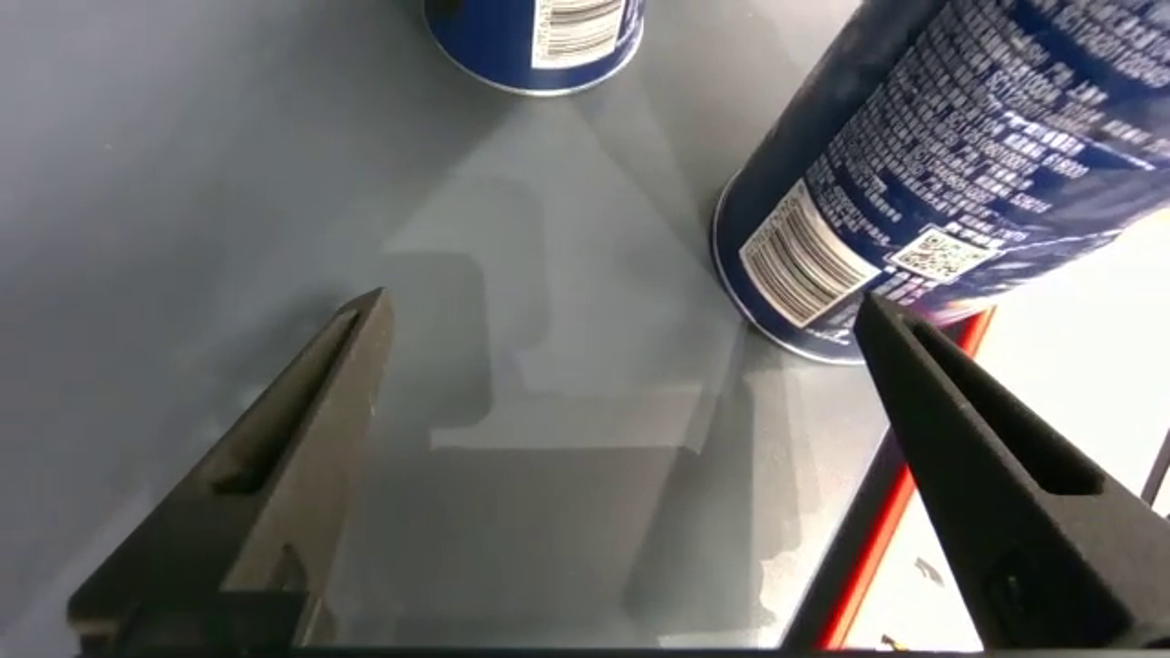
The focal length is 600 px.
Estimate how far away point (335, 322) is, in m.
0.108
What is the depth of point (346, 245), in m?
0.153
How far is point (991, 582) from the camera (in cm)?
8.5
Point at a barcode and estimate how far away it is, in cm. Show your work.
Position in the image: (799, 271)
Edge pixels: (766, 220), (837, 302)
Span in the image = sqrt((837 - 766)^2 + (302 - 220)^2) = 108 px
True span ≈ 2.3 cm
Depth = focal length * true span / span in the image = 600 * 2.3 / 108 = 12.8 cm
